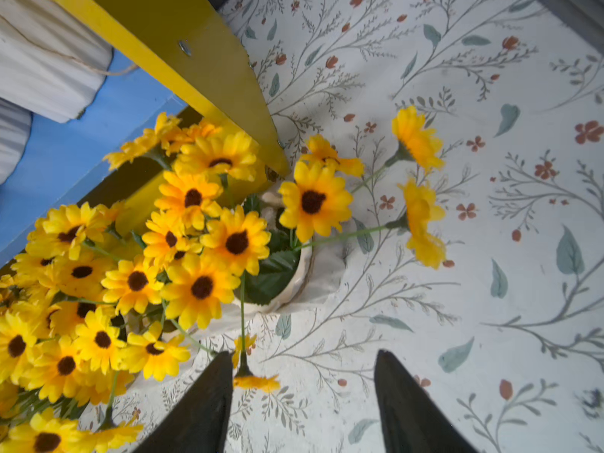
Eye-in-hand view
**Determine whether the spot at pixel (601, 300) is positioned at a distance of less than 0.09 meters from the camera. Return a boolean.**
false

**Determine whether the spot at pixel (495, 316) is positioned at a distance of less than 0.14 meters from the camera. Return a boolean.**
false

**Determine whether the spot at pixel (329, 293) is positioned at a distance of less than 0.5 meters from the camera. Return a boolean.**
true

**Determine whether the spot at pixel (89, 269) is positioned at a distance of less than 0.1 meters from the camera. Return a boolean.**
false

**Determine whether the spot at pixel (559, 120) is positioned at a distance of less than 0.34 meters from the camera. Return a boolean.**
true

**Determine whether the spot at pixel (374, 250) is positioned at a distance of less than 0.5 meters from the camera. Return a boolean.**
true

